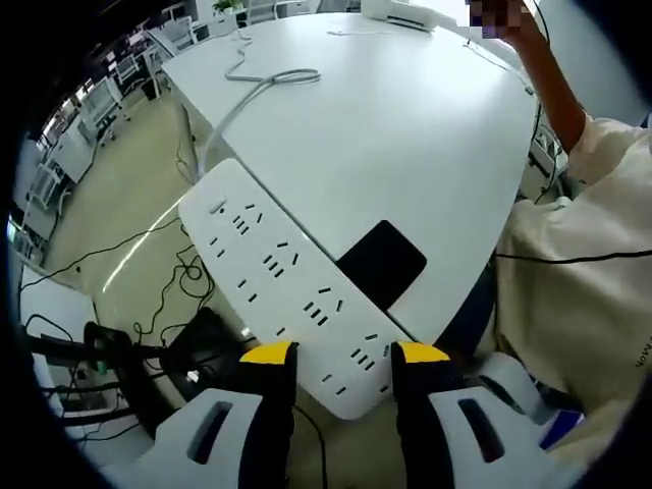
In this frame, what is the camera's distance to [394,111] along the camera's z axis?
0.756 ft

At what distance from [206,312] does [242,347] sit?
0.706 ft

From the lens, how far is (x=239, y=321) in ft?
2.61

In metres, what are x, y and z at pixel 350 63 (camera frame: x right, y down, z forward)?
(0.019, -0.332, 0.289)

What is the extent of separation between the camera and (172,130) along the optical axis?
1.25 m

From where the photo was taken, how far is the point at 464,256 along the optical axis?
16.5cm

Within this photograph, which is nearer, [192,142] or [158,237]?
[192,142]

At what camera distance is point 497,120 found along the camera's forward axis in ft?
0.90

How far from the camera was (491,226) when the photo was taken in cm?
18.0

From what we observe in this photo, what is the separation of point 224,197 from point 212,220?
2.2cm

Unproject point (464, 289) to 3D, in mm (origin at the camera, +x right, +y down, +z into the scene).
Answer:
(103, 37, 154)

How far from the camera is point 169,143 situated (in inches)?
46.81

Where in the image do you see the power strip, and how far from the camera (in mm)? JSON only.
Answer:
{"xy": [289, 280], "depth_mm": 134}

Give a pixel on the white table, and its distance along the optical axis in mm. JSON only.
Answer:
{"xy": [408, 132], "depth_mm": 215}

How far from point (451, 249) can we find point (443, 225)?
2.2 cm

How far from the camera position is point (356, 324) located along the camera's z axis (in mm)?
127

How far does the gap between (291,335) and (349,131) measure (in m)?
0.20

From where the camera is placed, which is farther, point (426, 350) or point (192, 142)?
point (192, 142)

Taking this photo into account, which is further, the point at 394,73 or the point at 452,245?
the point at 394,73
